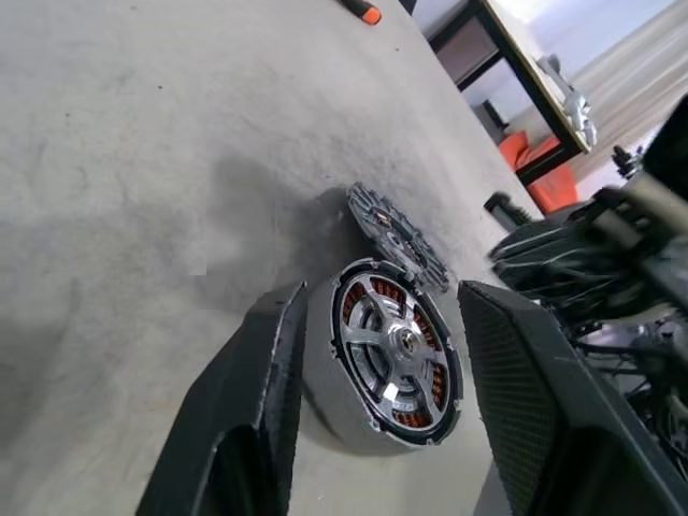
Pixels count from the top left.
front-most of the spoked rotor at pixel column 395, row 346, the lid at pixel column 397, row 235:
The spoked rotor
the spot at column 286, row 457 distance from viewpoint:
3.0 inches
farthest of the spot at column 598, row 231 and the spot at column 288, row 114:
The spot at column 288, row 114
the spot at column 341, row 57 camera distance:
13.7 inches
